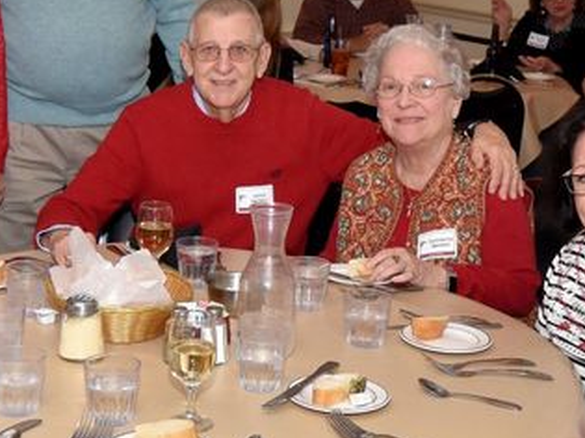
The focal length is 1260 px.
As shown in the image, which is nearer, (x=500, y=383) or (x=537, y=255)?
(x=500, y=383)

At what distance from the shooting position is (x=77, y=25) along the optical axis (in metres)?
3.75

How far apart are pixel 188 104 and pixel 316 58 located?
4236mm

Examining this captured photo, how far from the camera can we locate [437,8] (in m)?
9.59

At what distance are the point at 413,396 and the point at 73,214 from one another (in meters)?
1.34

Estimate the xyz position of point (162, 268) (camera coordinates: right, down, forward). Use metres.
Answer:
(-0.27, 0.10, 2.63)

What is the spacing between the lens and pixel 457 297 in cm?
280

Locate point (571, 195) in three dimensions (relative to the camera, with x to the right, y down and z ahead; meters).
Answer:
(0.59, -0.05, 2.70)

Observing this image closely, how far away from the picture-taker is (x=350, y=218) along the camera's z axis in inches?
125

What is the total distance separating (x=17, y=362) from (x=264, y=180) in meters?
1.45

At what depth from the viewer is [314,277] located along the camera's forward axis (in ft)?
8.71

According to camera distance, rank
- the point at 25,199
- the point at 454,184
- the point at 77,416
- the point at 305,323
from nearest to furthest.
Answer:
1. the point at 77,416
2. the point at 305,323
3. the point at 454,184
4. the point at 25,199

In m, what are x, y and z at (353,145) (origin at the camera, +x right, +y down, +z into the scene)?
(0.17, -0.20, 3.50)

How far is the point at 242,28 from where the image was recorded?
126 inches

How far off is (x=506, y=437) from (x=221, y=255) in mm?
1155

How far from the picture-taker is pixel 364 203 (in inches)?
124

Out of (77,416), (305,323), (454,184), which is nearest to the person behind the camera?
(77,416)

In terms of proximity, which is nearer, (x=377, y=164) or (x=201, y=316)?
(x=201, y=316)

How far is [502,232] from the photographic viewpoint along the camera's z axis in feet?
9.75

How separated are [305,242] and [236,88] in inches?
21.0

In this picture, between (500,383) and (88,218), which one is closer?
(500,383)

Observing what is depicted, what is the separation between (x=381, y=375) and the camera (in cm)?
228

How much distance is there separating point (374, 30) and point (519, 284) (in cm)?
481
